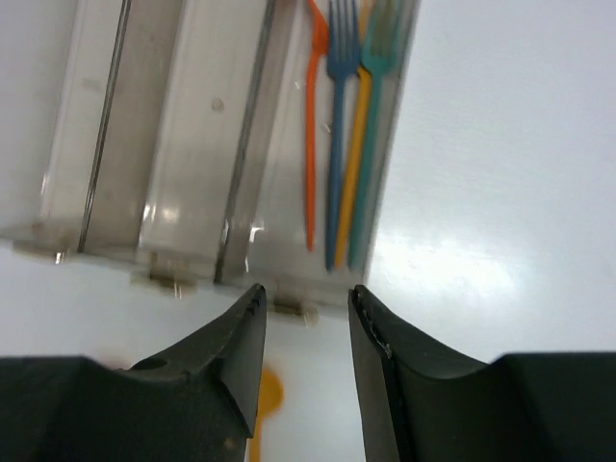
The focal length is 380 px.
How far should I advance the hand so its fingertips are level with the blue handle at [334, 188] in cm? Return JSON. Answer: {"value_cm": 10.4}
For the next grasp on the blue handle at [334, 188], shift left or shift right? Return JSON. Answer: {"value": "right"}
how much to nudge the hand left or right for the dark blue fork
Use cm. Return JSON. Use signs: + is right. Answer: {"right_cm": 2.3}
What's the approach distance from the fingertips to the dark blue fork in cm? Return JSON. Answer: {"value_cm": 16.8}
